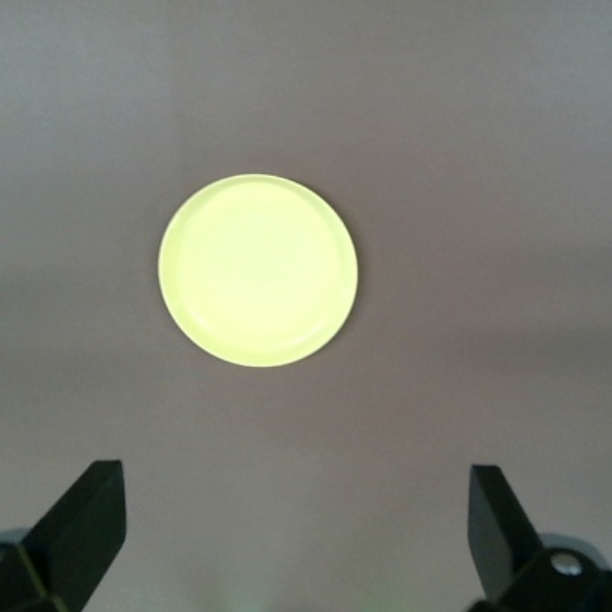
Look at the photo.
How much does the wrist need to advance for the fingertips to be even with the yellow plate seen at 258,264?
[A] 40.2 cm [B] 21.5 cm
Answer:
A
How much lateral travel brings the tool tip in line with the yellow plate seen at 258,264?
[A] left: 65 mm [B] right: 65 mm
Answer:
A
